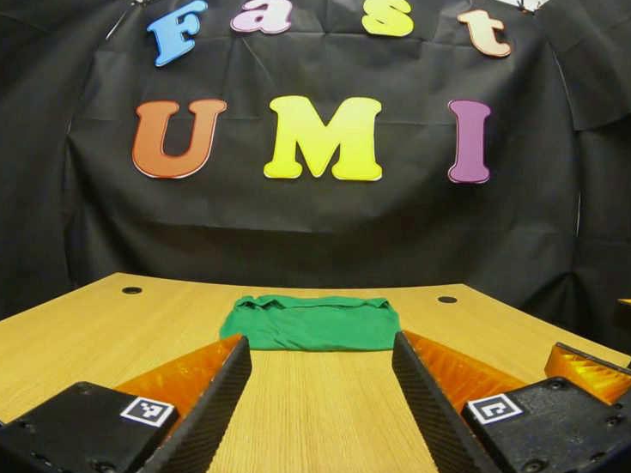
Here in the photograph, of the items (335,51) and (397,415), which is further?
(335,51)

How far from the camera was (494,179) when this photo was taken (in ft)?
2.262

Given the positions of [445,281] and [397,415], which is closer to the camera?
[397,415]

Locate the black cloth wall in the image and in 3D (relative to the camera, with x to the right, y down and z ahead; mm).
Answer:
(315, 227), at (0, -29, 750)

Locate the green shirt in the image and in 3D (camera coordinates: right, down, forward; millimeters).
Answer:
[312,324], at (-9, 199, 526)

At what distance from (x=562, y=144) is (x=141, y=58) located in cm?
146.6

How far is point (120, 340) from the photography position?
36.5cm

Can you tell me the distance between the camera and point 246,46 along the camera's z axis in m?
0.648

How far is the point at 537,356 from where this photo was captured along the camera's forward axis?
0.307m

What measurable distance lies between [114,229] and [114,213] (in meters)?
0.061

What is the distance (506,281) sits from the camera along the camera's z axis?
0.709 meters

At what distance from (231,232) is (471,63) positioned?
3.161 ft

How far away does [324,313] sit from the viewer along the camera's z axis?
57.2 cm

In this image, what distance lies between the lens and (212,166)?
28.21 inches

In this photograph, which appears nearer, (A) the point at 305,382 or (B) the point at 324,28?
(A) the point at 305,382

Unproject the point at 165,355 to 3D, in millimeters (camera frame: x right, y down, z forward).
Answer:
(-245, 225, 362)

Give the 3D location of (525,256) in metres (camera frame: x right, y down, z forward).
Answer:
(0.655, 0.088, 0.681)

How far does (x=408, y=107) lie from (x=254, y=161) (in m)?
0.479

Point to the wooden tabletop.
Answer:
(66, 339)

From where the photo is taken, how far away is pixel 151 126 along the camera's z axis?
0.681 meters
